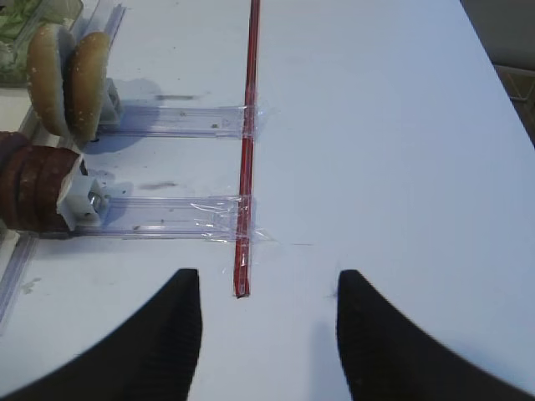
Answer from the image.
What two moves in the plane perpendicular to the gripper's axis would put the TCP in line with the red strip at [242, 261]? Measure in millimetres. left: 19, then down: 92
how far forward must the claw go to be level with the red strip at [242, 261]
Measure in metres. 0.17
